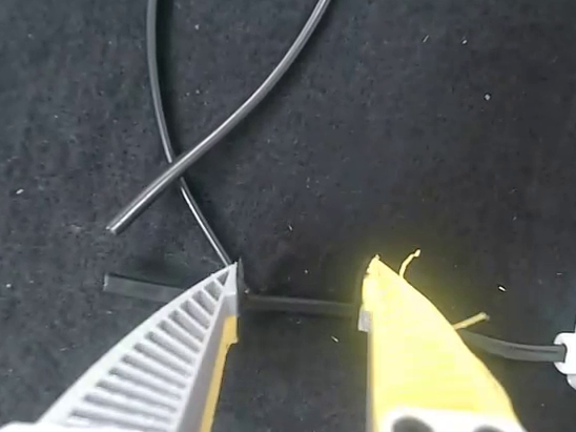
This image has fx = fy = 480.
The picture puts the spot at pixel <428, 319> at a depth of 3.9 inches.
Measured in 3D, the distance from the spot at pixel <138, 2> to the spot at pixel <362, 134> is 2.9 inches.
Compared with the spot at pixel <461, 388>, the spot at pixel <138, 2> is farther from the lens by 2.2 inches.
